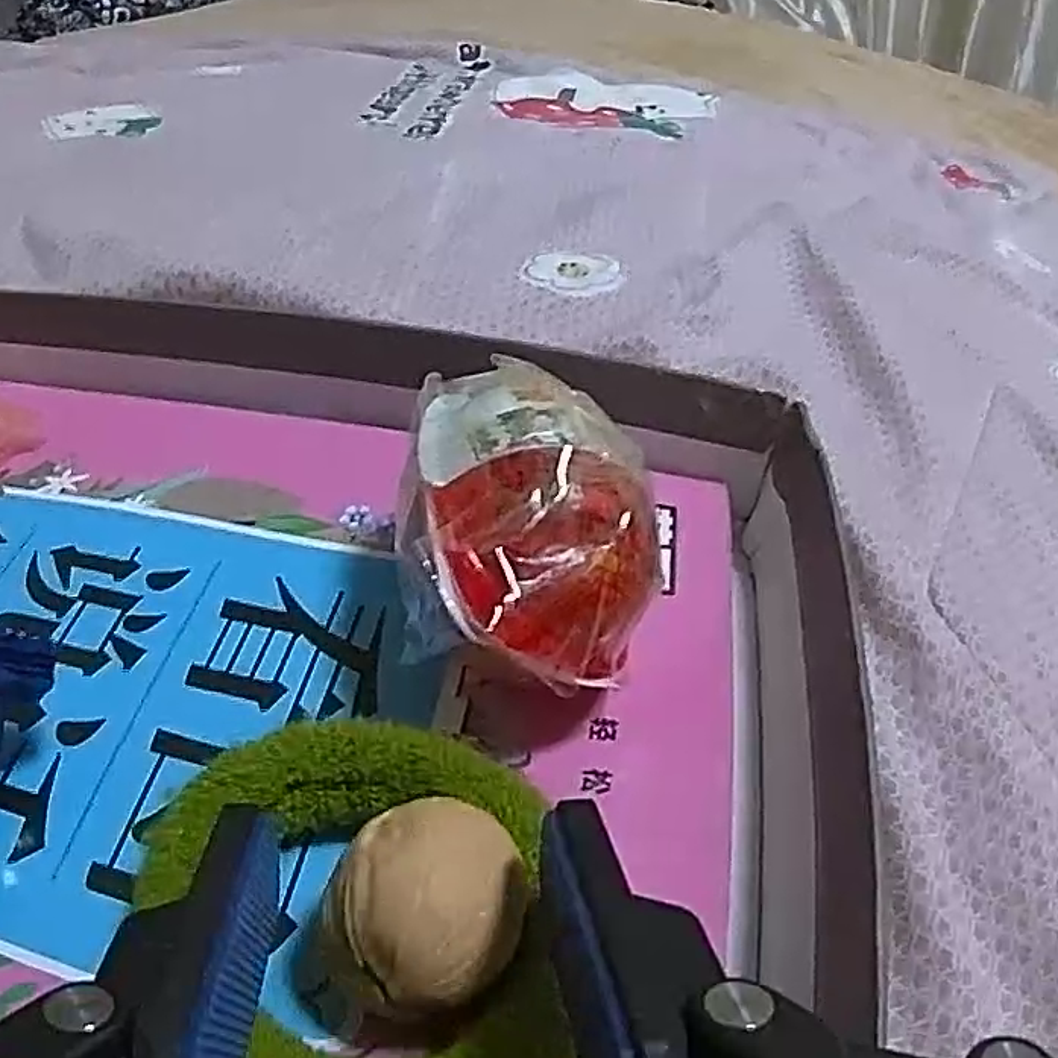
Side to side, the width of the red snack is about 0.05m.
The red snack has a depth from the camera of 0.16m.
